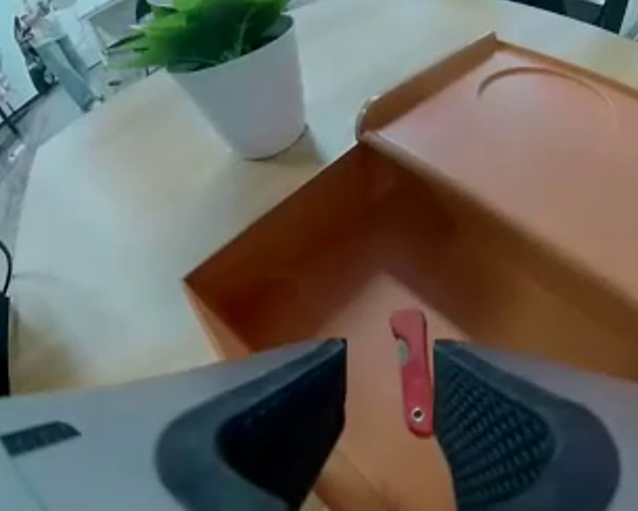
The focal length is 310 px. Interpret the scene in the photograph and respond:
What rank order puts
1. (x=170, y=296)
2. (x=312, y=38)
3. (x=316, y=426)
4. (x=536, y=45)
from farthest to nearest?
(x=312, y=38)
(x=536, y=45)
(x=170, y=296)
(x=316, y=426)

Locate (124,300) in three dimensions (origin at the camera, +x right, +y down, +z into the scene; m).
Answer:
(-0.155, 0.040, 0.247)

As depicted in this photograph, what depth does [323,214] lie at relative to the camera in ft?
0.621

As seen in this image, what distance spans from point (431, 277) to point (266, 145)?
0.604ft

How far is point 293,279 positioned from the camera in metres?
0.202

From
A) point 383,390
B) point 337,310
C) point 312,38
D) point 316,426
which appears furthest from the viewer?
point 312,38

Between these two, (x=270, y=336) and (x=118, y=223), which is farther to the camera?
(x=118, y=223)

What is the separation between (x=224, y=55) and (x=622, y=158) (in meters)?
0.273

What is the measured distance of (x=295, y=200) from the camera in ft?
0.566

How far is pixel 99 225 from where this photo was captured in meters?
0.306

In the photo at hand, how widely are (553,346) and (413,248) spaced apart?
0.099m

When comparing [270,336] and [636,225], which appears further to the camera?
[270,336]

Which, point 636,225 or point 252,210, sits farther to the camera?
point 252,210

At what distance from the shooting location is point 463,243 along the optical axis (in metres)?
0.180

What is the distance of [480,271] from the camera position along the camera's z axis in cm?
17.0

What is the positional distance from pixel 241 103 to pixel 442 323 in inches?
8.18

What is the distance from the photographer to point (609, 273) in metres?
0.092

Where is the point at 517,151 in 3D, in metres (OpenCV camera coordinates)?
(0.097, -0.048, 0.128)

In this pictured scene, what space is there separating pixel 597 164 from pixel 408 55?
0.976 ft

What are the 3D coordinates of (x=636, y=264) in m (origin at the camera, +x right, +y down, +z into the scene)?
(0.124, 0.011, 0.088)

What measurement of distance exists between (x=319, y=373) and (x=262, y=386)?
0.070ft

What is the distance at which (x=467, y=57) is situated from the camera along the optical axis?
0.536 feet

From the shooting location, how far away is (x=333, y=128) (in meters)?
0.284
